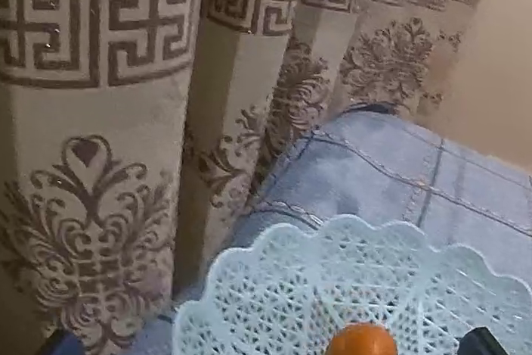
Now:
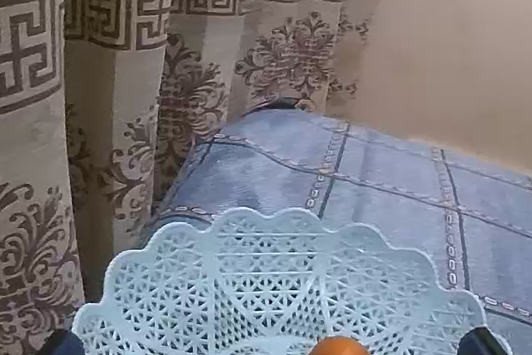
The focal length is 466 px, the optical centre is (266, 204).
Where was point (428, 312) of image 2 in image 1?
[520, 342]
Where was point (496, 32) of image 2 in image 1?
out of view
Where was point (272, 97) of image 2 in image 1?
[367, 99]
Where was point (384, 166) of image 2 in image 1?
[477, 186]
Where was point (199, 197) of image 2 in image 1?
[296, 195]
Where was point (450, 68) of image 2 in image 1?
out of view
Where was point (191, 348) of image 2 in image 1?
out of view
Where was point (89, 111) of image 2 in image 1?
[201, 92]
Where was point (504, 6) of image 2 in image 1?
out of view
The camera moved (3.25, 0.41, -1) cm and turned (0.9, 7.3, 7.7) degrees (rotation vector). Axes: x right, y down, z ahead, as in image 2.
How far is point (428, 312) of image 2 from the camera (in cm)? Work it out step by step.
In image 1: (520, 342)
Lens distortion: too large to triangulate
Estimated depth ~ 26.4 cm
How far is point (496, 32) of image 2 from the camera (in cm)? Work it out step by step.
In image 1: out of view, so can't triangulate
Estimated depth ~ 101.0 cm
